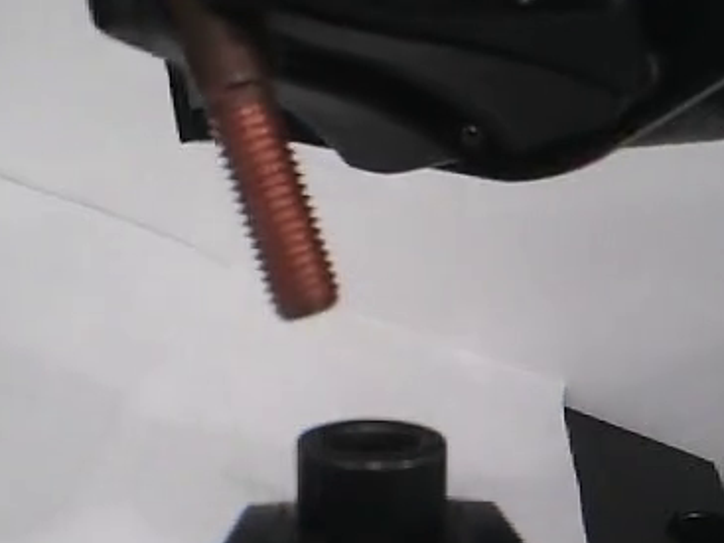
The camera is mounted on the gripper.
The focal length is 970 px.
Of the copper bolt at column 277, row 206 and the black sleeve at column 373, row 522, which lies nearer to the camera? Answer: black sleeve
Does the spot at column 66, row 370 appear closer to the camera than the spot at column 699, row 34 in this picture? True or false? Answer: false
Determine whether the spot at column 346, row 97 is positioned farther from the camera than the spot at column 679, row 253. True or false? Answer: false
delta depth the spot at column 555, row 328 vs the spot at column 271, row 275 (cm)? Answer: 52.7
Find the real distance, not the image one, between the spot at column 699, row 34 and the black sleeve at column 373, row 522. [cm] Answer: 12.0
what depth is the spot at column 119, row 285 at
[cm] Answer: 61.0
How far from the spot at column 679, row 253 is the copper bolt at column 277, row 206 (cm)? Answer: 53.3
